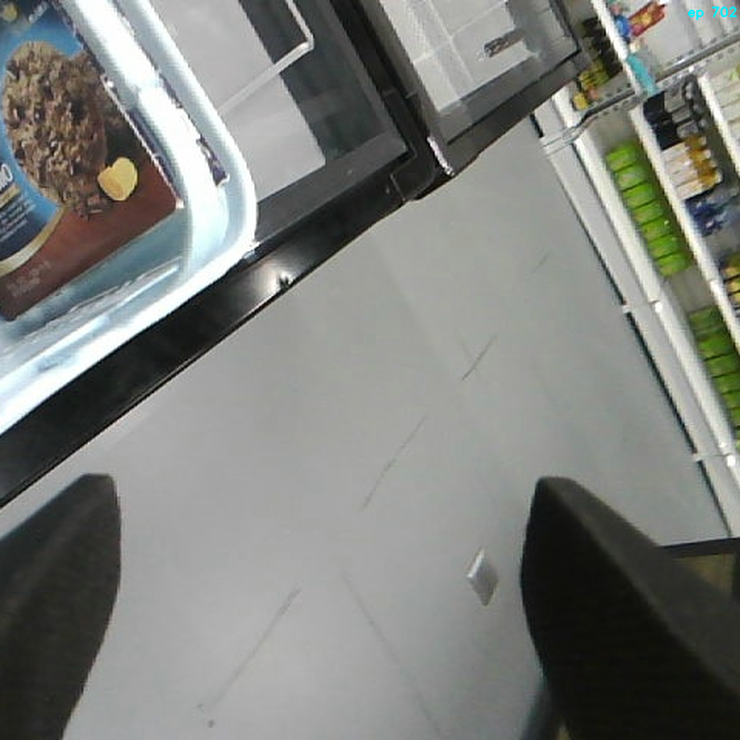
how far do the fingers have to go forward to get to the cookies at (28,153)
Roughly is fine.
about 27 cm
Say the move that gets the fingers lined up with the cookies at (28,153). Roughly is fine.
left by 14 cm / up by 2 cm
